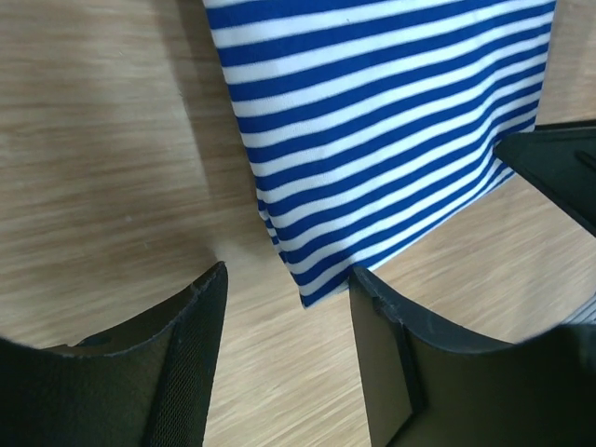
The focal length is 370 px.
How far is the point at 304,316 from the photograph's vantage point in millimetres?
193

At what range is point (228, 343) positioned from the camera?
17.0cm

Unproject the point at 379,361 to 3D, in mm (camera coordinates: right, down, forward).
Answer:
(21, 35, 95)

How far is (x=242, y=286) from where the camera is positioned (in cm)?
16.3

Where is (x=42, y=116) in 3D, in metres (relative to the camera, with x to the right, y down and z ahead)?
(-0.072, -0.030, 0.101)

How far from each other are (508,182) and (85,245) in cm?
27.9

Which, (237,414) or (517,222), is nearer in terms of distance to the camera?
(237,414)

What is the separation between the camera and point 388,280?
0.227 meters

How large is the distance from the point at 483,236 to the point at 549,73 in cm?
12.2

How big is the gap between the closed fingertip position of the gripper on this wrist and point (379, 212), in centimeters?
4.6

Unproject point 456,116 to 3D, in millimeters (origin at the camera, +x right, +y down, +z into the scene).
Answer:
(74, -51, 170)

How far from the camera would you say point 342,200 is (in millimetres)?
143

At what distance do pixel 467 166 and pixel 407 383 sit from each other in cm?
14.7

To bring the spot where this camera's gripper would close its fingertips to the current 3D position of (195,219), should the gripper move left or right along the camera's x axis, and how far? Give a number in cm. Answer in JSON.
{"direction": "left", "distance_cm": 3.6}

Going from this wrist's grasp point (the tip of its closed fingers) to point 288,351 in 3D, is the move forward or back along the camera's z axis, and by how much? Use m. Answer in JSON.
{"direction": "forward", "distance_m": 0.047}

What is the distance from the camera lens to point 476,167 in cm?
19.4

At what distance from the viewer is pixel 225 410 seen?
0.185 meters

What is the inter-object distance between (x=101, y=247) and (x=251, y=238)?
0.190 ft

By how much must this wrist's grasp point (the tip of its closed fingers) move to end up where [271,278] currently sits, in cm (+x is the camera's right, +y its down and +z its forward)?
(-0.9, 0.7, 2.2)

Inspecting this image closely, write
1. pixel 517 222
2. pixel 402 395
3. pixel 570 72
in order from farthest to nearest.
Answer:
pixel 517 222 → pixel 570 72 → pixel 402 395

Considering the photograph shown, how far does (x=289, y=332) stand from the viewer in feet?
0.628

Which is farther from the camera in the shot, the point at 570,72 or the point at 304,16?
the point at 570,72

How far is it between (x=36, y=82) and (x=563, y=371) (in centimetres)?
12.7

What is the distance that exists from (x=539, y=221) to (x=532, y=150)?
0.182 metres

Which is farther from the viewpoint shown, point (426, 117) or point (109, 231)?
point (426, 117)

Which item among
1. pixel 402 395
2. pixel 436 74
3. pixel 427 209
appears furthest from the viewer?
pixel 427 209

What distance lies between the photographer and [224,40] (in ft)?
0.348
